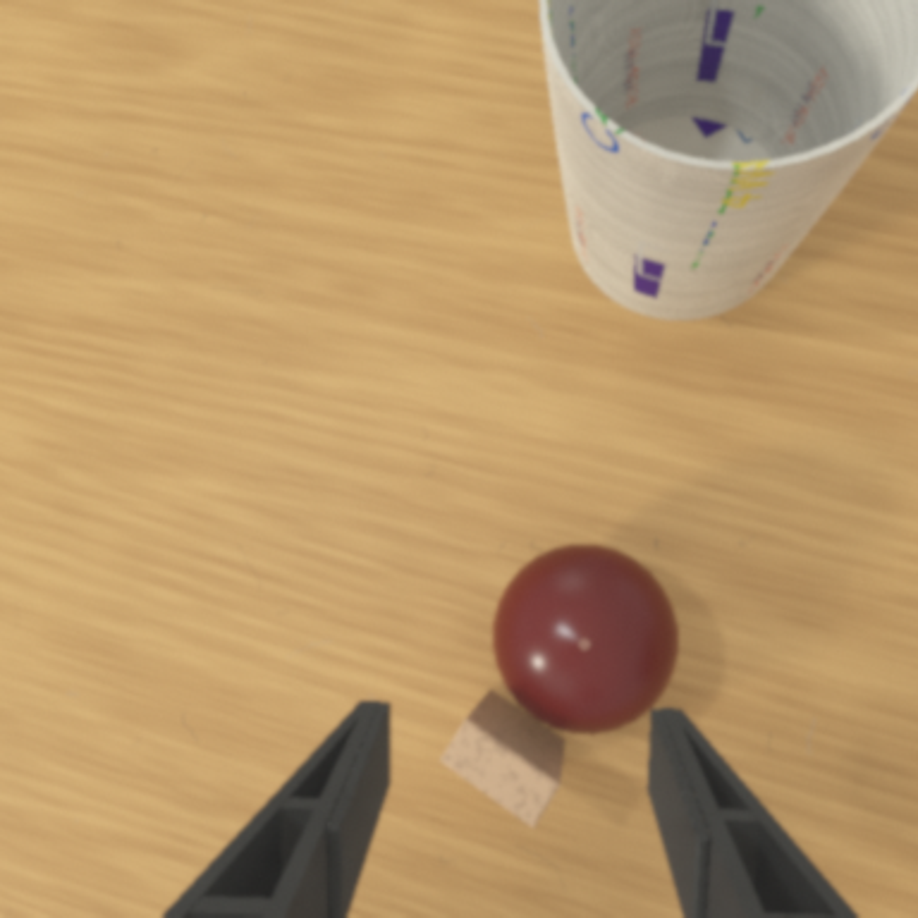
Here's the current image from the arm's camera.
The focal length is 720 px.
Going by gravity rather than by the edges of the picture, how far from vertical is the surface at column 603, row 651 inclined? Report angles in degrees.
79
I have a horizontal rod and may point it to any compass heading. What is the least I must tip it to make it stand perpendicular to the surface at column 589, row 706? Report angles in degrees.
51
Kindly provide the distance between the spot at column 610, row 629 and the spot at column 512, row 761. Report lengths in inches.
1.7
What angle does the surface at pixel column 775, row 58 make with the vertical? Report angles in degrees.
3
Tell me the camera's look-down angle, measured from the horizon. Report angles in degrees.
76
